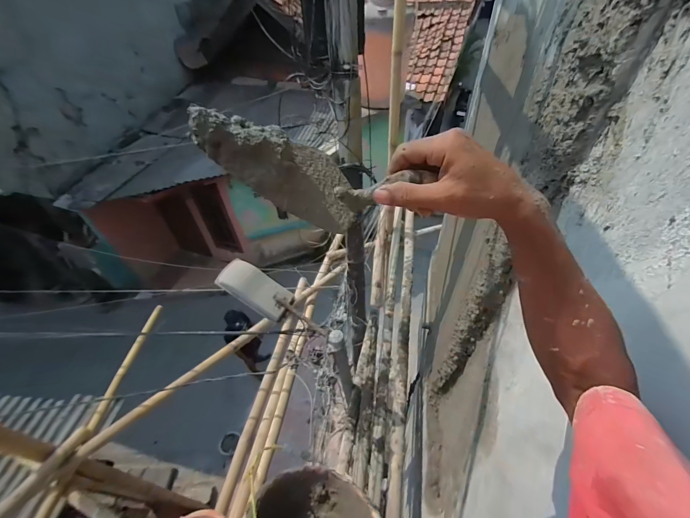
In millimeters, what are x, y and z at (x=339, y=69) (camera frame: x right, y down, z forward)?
(-17, -583, 935)

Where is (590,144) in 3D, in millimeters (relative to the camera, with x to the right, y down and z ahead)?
(400, -187, 494)

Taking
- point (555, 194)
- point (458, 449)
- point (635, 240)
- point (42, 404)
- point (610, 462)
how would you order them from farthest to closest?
1. point (42, 404)
2. point (458, 449)
3. point (555, 194)
4. point (635, 240)
5. point (610, 462)

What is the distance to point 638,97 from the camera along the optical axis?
0.410 m

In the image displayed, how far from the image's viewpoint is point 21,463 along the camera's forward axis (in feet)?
4.579

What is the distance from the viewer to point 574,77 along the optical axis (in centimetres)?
48.1

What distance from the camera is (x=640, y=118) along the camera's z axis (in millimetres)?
402

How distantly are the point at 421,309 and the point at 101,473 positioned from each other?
203.6cm

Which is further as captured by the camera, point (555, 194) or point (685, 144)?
point (555, 194)

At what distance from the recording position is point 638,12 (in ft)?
1.257

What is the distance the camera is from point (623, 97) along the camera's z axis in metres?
0.436

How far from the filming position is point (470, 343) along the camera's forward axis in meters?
0.978

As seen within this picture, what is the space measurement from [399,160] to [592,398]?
279 millimetres

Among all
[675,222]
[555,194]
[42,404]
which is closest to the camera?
[675,222]

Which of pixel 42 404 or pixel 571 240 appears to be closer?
pixel 571 240

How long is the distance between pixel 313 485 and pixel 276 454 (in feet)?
2.279

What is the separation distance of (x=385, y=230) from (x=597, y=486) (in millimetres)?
1912

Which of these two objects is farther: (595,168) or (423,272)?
(423,272)

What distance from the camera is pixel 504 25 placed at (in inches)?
40.42

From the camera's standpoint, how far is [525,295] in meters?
0.302

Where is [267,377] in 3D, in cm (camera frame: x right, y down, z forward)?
(-38.3, 58.9, 150.9)

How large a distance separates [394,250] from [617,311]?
5.456 feet

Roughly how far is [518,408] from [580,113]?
580mm
